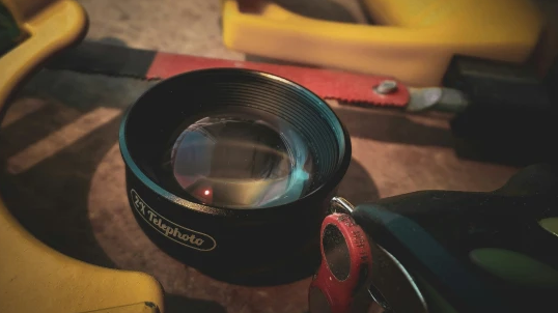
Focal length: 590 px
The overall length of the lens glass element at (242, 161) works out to 3 cm.
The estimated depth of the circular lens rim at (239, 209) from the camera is 9 cm.
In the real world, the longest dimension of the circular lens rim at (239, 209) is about 4 cm.
